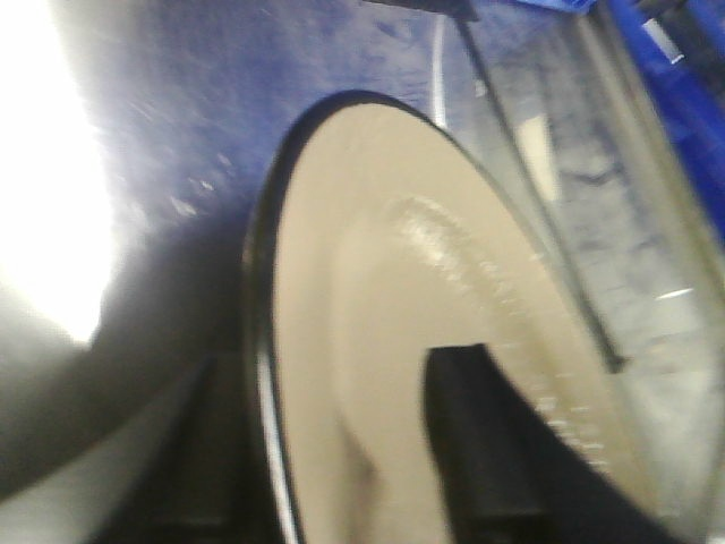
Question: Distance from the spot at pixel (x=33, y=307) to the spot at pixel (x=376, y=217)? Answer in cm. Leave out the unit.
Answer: 10.5

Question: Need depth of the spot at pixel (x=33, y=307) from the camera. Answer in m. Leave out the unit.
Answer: 0.140

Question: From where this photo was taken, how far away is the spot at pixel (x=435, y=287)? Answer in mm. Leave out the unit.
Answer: 224

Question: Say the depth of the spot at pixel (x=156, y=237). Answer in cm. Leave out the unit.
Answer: 17.3

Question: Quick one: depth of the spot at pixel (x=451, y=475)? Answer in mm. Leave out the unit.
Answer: 81

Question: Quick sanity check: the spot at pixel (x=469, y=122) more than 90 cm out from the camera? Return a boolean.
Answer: False

